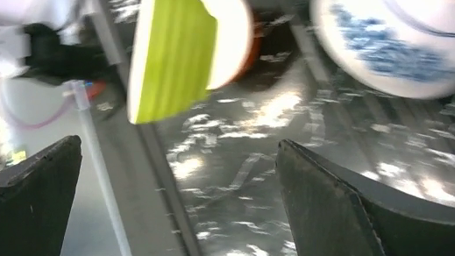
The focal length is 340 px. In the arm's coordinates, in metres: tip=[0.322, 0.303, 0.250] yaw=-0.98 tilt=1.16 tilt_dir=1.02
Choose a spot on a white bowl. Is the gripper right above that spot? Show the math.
White bowl: pixel (383, 12)
Going straight down, the gripper lands at: (356, 140)
Offset right in the picture ≈ 0.057 m
Offset up in the picture ≈ 0.077 m
Picture right, in the arm's axes = (cos(yaw), sin(yaw)) = (cos(-0.98), sin(-0.98)) = (0.557, -0.830)
Picture up, in the arm's axes = (-sin(yaw), cos(yaw)) = (0.830, 0.557)
Move = offset right × picture right + offset up × picture up = 0.057 × (0.557, -0.830) + 0.077 × (0.830, 0.557) = (0.096, -0.004) m
Target = tip + move = (0.322, 0.303) + (0.096, -0.004) = (0.418, 0.299) m
Distance to move = √(0.096² + (-0.004)²) = 0.096 m
Lined up (within 0.02 m)? 0.096 ≥ 0.02, so no
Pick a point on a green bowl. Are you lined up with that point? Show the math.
Green bowl: pixel (177, 28)
Going straight down, the gripper lands at: (356, 140)
Offset right in the picture ≈ -0.031 m
Offset up in the picture ≈ 0.068 m
Picture right, in the arm's axes = (cos(yaw), sin(yaw)) = (cos(-0.98), sin(-0.98)) = (0.557, -0.830)
Picture up, in the arm's axes = (-sin(yaw), cos(yaw)) = (0.830, 0.557)
Move = offset right × picture right + offset up × picture up = -0.031 × (0.557, -0.830) + 0.068 × (0.830, 0.557) = (0.039, 0.064) m
Target = tip + move = (0.322, 0.303) + (0.039, 0.064) = (0.361, 0.367) m
Distance to move = √(0.039² + 0.064²) = 0.075 m
Lined up (within 0.02 m)? 0.075 ≥ 0.02, so no
